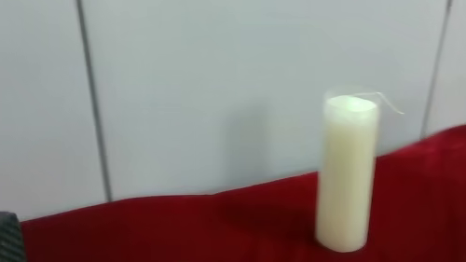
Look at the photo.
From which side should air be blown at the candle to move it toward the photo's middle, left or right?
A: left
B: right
B
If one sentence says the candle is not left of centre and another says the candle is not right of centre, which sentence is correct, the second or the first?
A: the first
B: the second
A
